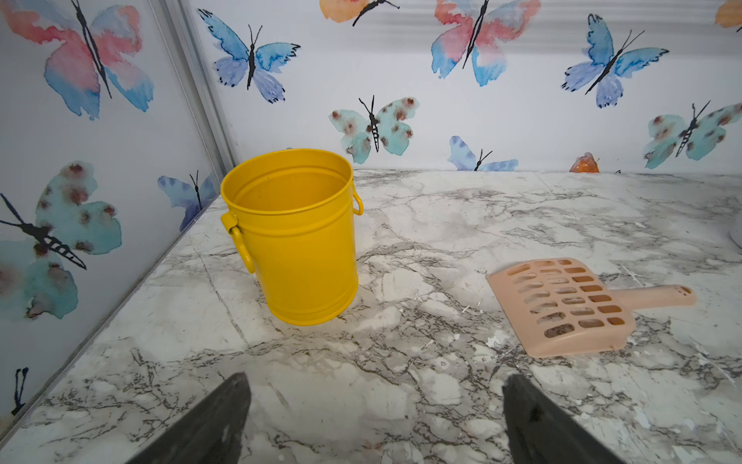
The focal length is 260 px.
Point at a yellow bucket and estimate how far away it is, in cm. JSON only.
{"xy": [290, 194], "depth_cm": 24.0}
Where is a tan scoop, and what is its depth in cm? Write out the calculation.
Pixel: (568, 316)
Opposite edges: (589, 270), (598, 351)
Span in the image = sqrt((598 - 589)^2 + (351 - 270)^2) = 81 px
Physical span: about 7.1 cm
Depth = focal length * physical span / span in the image = 260 * 7.1 / 81 = 22.8 cm
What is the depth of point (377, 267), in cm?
28.7
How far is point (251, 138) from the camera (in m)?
0.47
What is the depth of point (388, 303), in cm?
25.3
